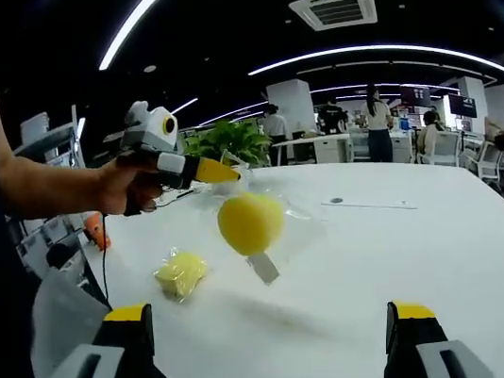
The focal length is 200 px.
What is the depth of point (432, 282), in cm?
22.5
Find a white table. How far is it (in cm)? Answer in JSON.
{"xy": [409, 260], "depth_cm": 28.8}
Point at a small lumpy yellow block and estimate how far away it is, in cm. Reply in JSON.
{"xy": [182, 272], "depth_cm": 33.6}
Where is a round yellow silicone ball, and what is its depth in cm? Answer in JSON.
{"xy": [250, 222], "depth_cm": 20.9}
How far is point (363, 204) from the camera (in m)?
0.539
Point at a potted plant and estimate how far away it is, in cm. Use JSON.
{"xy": [235, 142], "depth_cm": 74.2}
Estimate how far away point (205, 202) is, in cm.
90.0
